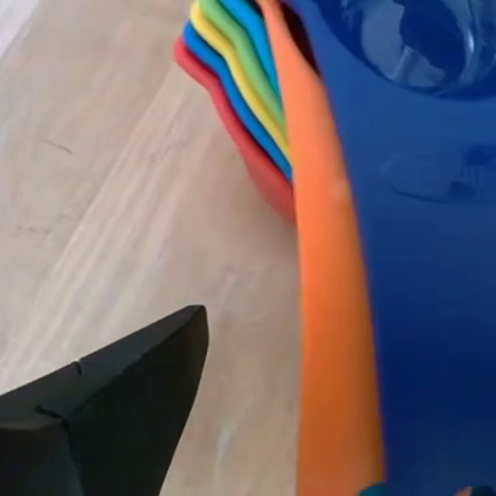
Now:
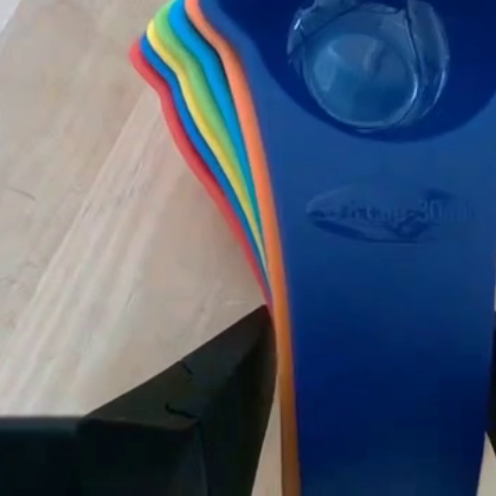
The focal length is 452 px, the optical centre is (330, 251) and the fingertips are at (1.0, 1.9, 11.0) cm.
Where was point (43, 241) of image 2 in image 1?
[79, 194]
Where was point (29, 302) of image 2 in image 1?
[63, 252]
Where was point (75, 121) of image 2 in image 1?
[114, 78]
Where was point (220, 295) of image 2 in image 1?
[248, 257]
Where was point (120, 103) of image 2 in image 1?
[158, 63]
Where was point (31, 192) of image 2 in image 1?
[68, 146]
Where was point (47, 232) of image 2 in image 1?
[83, 186]
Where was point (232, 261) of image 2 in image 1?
[261, 225]
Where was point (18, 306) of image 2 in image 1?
[52, 256]
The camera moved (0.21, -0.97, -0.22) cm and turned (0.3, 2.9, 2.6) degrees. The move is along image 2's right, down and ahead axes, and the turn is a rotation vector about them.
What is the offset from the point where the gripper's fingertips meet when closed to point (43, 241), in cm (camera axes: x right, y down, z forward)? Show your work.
Same point in image 1: (79, 194)
Lens distortion: small
Corrected for the turn = (79, 194) rotated by (-0.3, -2.9, -2.6) degrees = (46, 207)
Disparity in y = 207 - 241 = -34 px
Pixels from centre = 207 - 251 = -44 px
Depth = (focal length * move down - pixels from centre * move ahead) / disparity = (452 * (-0.97) - (-44) * (-0.22)) / (-34) = (-438.44 - 9.68) / (-34) = -448.12 / (-34) = 13.2 cm
Right of the camera = (x - centre x) * depth / focal length = (43 - 330) * 13.2 / 452 = -8.4 cm
Down from the camera = (y - centre y) * depth / focal length = (241 - 251) * 13.2 / 452 = -0.3 cm
Offset = (right, down, depth) - fingertips = (-8.4, -0.3, 13.2) - (1.0, 1.9, 11.0) = (-9.4, -2.2, 2.2) cm
Between the fingers? no
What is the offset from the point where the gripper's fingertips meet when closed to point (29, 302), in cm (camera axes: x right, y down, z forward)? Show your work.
Same point in image 1: (63, 252)
Lens distortion: small
Corrected for the turn = (63, 252) rotated by (-0.3, -2.9, -2.6) degrees = (32, 267)
Disparity in y = 267 - 302 = -35 px
Pixels from centre = 267 - 251 = 16 px
Depth = (focal length * move down - pixels from centre * move ahead) / disparity = (452 * (-0.97) - 16 * (-0.22)) / (-35) = (-438.44 - (-3.52)) / (-35) = -434.92 / (-35) = 12.4 cm
Right of the camera = (x - centre x) * depth / focal length = (29 - 330) * 12.4 / 452 = -8.3 cm
Down from the camera = (y - centre y) * depth / focal length = (302 - 251) * 12.4 / 452 = 1.4 cm
Offset = (right, down, depth) - fingertips = (-8.3, 1.4, 12.4) - (1.0, 1.9, 11.0) = (-9.3, -0.5, 1.4) cm
Between the fingers? no
